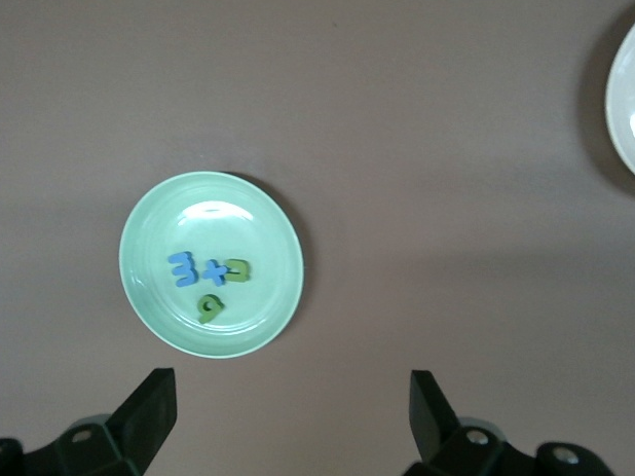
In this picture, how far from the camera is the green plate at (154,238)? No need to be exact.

44 centimeters.

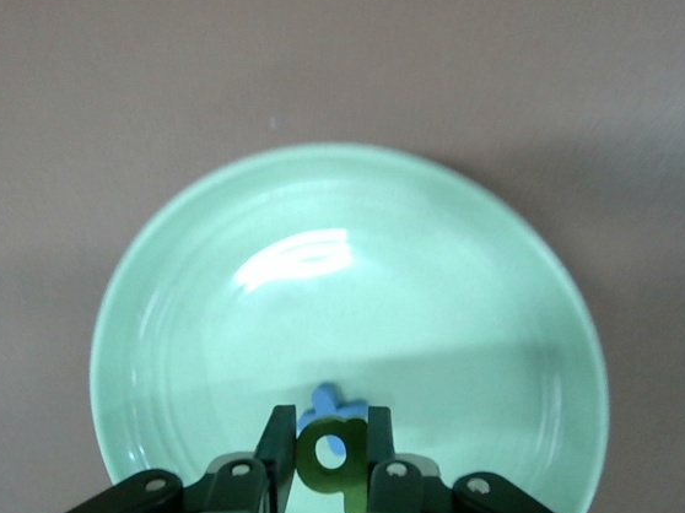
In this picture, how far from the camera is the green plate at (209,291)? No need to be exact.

21 centimeters.

